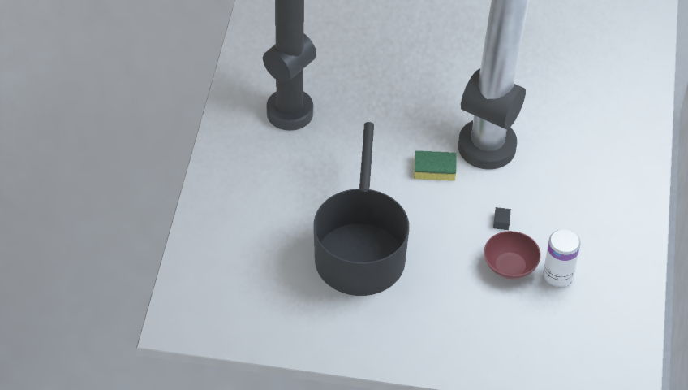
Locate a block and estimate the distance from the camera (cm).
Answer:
(501, 218), 367.2 cm

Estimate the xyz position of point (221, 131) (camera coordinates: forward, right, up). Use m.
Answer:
(3.850, -0.278, 0.144)

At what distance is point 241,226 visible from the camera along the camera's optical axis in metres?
3.675

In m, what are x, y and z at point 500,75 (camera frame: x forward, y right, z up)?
(3.606, 0.331, 0.252)

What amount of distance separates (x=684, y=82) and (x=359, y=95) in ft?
5.148

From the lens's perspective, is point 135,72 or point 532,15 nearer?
point 532,15

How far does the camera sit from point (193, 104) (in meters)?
5.043

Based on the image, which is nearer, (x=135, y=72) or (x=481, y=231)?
(x=481, y=231)

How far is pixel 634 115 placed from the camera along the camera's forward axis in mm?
3904

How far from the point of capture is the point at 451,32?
160.08 inches

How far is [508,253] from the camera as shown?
3.637 metres

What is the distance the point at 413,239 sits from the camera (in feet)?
12.013

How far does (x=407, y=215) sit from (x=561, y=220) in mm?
336

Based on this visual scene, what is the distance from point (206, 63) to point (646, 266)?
6.351 feet

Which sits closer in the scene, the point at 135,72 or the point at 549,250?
the point at 549,250

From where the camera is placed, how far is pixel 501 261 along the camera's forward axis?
3623 mm

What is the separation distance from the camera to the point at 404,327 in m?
3.514

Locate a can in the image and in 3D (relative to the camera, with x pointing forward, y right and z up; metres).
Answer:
(561, 257), at (3.504, 0.449, -0.130)

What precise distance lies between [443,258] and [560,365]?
353 millimetres
